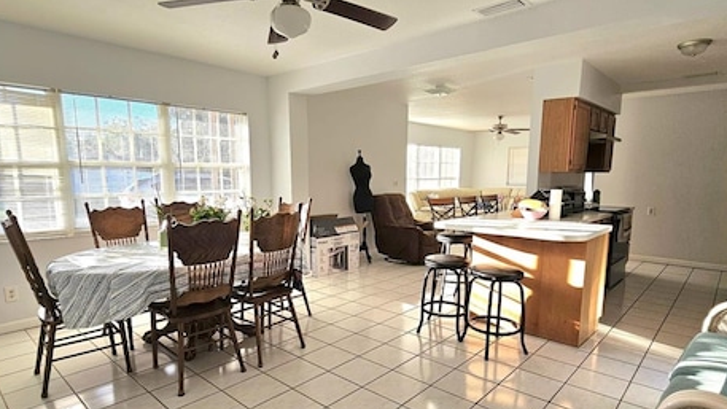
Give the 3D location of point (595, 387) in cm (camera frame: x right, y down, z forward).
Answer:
(142, 112, 242)

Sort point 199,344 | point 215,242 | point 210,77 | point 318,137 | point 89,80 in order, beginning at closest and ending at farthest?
point 215,242, point 199,344, point 89,80, point 210,77, point 318,137

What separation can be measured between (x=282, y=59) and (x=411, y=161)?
614 centimetres

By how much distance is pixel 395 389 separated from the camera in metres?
2.40

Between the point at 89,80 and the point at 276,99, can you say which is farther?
the point at 276,99

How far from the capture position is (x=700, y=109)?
18.5 ft

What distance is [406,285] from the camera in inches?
187

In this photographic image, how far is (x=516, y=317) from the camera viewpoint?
10.8 feet

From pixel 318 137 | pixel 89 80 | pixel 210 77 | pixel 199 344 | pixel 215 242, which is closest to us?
pixel 215 242

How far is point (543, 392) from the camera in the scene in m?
2.35

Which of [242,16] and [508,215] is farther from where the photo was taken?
[508,215]

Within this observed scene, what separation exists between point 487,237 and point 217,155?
3196 millimetres

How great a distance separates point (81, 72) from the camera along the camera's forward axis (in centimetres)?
370

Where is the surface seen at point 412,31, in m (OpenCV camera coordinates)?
(0.42, -1.44, 3.54)

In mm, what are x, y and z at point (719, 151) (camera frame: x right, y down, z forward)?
(4723, -676, 5491)

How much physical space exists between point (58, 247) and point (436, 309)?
351 cm

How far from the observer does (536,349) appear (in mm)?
2946

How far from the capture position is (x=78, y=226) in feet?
12.3

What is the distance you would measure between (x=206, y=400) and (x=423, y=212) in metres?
6.11

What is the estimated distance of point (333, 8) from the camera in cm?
232

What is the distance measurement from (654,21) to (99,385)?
4158 mm

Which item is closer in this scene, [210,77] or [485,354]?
[485,354]

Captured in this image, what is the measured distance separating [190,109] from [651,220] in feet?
21.1
